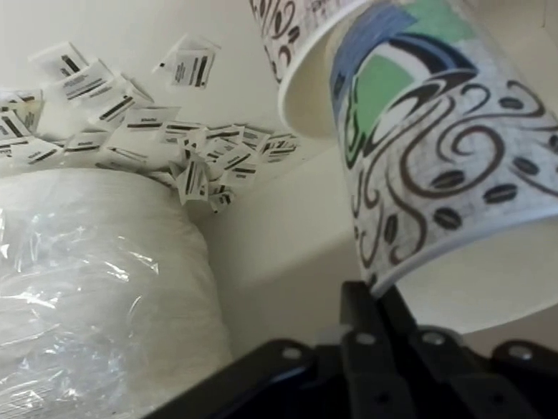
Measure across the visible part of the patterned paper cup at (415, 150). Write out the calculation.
True size ≈ 12.0 cm
Edge pixels: (333, 60), (555, 303)
Size in pixels = √((555 - 333)² + (303 - 60)²) = 329 px
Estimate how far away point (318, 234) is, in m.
0.50
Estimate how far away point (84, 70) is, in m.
0.32
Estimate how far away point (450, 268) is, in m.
0.20
